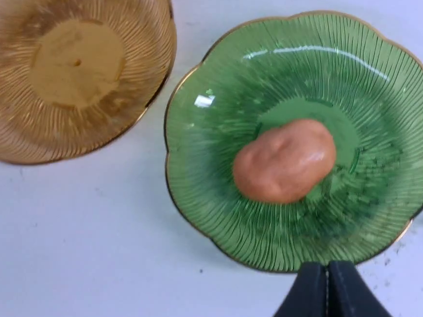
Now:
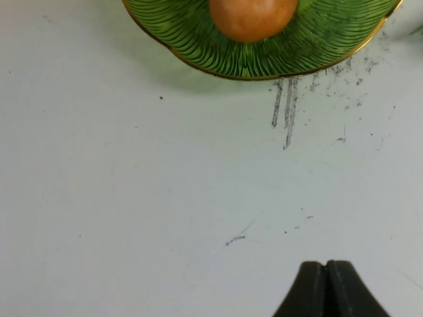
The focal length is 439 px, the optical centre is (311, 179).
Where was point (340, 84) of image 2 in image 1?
[369, 264]
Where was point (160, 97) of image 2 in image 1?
[200, 270]
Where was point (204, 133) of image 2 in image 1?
[239, 307]
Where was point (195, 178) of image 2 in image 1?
out of view
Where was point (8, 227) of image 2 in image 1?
out of view
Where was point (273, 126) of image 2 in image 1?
hidden
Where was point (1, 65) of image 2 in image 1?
[56, 230]
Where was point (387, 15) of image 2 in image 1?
[414, 215]
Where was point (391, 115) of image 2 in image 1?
[417, 299]
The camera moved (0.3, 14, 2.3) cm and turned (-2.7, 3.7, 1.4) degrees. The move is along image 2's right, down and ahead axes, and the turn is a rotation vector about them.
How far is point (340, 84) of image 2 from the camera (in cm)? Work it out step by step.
Same point in image 1: (369, 264)
Lens distortion: small
Without the rotation = (369, 264) rotated by (2.7, -3.7, -1.4) degrees = (342, 241)
Parallax in y = 241 − 84 = 157 px
Pixels from centre = 241 − 179 = 62 px
Depth = (focal length × move down − pixels from centre × move ahead) / parallax = (439 × 14 − 62 × 2.3) / 157 = (6146 − 142.6) / 157 = 6003.4 / 157 = 38.2 cm
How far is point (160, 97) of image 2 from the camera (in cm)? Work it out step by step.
Same point in image 1: (200, 270)
Lens distortion: small
Without the rotation = (200, 270) rotated by (2.7, -3.7, -1.4) degrees = (172, 253)
Parallax in y = 253 − 97 = 156 px
Pixels from centre = 253 − 179 = 74 px
Depth = (focal length × move down − pixels from centre × move ahead) / parallax = (439 × 14 − 74 × 2.3) / 156 = (6146 − 170.2) / 156 = 5975.8 / 156 = 38.3 cm
